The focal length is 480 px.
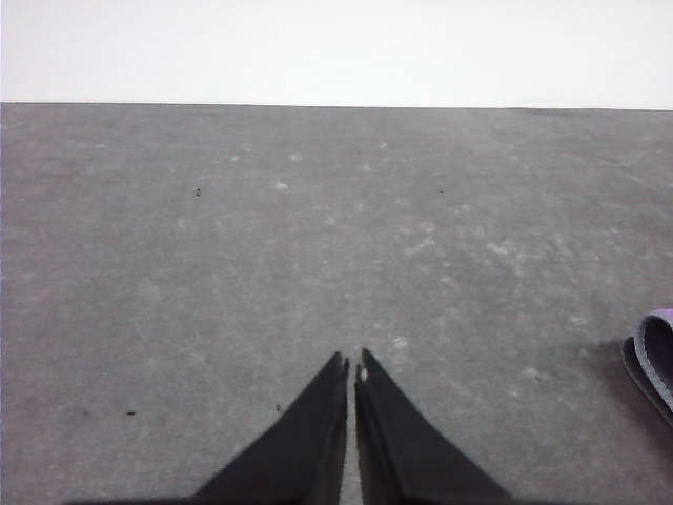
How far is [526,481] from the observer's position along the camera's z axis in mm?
222

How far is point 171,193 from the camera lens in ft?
1.488

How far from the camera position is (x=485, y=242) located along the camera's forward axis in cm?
40.4

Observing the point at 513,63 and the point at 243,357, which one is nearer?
the point at 243,357

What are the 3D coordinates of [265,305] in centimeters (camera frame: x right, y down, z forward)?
(-5.7, 3.6, 32.1)

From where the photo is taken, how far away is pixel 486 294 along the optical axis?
1.122ft

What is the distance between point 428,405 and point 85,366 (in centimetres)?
19.1

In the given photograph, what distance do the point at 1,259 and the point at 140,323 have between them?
0.456ft

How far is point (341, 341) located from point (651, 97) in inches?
29.09

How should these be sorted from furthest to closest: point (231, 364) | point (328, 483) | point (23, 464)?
1. point (231, 364)
2. point (23, 464)
3. point (328, 483)

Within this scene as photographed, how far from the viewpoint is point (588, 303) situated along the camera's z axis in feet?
1.111

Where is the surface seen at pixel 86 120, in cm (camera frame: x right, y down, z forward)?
(-33.4, -16.6, 61.0)

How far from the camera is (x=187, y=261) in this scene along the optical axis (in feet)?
1.185

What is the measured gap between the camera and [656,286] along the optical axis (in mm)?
361

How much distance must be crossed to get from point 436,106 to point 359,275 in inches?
18.23

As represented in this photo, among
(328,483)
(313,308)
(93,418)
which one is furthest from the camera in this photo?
(313,308)

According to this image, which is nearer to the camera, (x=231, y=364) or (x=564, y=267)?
(x=231, y=364)

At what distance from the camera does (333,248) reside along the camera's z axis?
1.264 feet

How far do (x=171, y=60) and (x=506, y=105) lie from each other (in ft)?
1.625

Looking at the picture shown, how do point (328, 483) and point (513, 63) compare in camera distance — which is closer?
point (328, 483)

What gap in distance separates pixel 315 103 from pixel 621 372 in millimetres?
558

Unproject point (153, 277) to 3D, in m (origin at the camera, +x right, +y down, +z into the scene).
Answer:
(-0.141, 0.018, 0.342)

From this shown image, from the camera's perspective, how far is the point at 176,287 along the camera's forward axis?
0.334 metres
